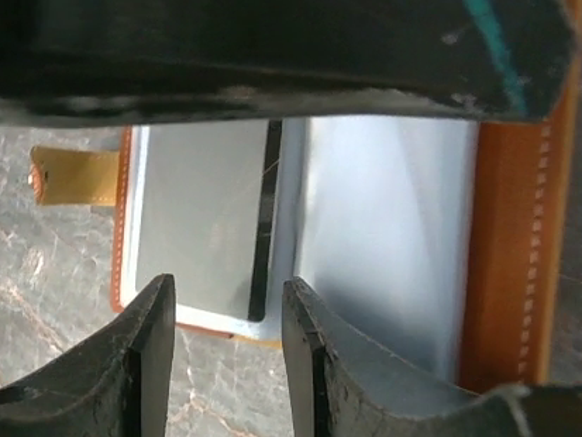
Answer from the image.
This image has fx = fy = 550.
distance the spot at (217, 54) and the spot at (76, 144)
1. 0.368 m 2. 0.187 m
2. 0.187 m
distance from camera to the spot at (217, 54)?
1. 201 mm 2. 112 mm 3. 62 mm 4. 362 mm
3. 62 mm
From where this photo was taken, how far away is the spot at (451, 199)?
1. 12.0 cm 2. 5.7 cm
1. 12.0 cm
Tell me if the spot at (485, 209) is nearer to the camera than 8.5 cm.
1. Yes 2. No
2. No
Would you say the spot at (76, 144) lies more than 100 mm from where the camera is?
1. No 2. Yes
2. Yes
